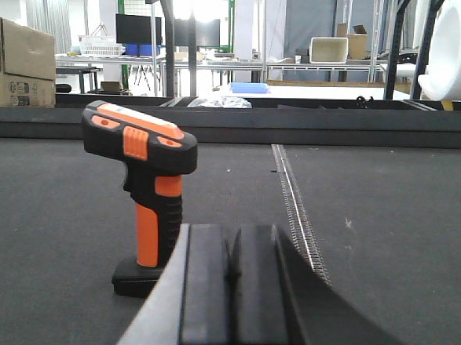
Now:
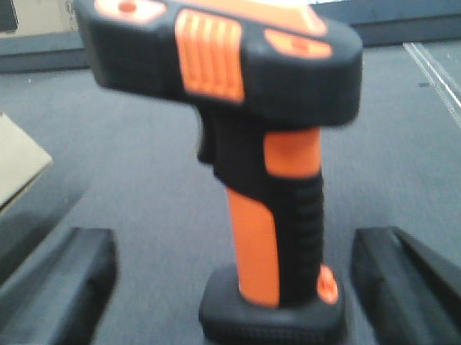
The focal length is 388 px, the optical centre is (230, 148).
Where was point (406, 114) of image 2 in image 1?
[257, 188]
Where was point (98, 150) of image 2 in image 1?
[37, 199]
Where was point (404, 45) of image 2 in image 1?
[272, 145]
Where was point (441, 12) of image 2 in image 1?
[295, 126]
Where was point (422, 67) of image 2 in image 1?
[277, 161]
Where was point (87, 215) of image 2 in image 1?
[33, 237]
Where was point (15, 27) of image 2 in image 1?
out of view
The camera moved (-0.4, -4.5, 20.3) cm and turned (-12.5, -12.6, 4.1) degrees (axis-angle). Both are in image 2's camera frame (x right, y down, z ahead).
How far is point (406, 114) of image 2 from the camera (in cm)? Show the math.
In image 1: (257, 188)
Lens distortion: small
Without the rotation = (257, 188) rotated by (12.5, 12.6, -4.1) degrees = (346, 97)
Shift in x = 346 - 406 = -60 px
Pixels from centre = 346 - 230 = 116 px
Depth = (focal length · move right - pixels from centre · move ahead) / shift = (388 · (-0.4) - 116 · 20.3) / (-60) = (-155.2 - 2354.8) / (-60) = -2510 / (-60) = 41.8 cm
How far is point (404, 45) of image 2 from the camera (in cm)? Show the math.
In image 1: (272, 145)
Lens distortion: small
Without the rotation = (272, 145) rotated by (12.5, 12.6, -4.1) degrees = (361, 50)
Shift in x = 361 - 404 = -43 px
Pixels from centre = 361 - 230 = 131 px
Depth = (focal length · move right - pixels from centre · move ahead) / shift = (388 · (-0.4) - 131 · 20.3) / (-43) = (-155.2 - 2659.3) / (-43) = -2814.5 / (-43) = 65.5 cm
